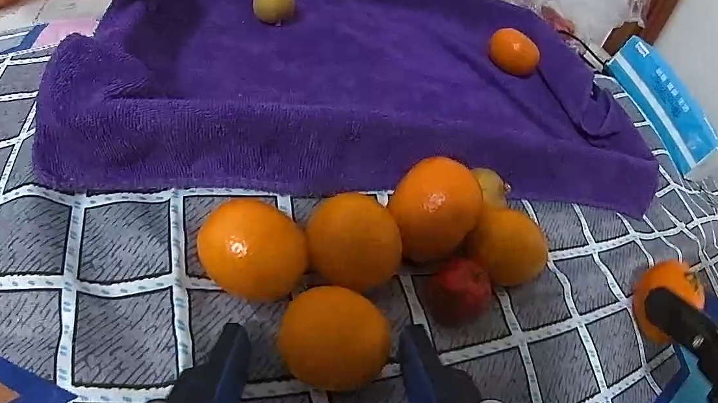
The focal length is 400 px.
Which is the more distant of the small green fruit at (x=274, y=3) and the round orange at (x=333, y=337)?
The small green fruit.
How far off is the round orange at (x=333, y=337) from the small green fruit at (x=274, y=3)?
That's roughly 0.210 m.
Estimate the small red fruit at (x=459, y=291)'s real width, not how big it looks in the image.
Around 0.026 m across.
closest to cam between the small orange at (x=512, y=52) and the oval yellow-orange fruit at (x=509, y=246)?
Closer: the oval yellow-orange fruit
What's the distance between the small red fruit at (x=459, y=291) and the small orange at (x=512, y=52)?
Around 0.219 m, point to point.
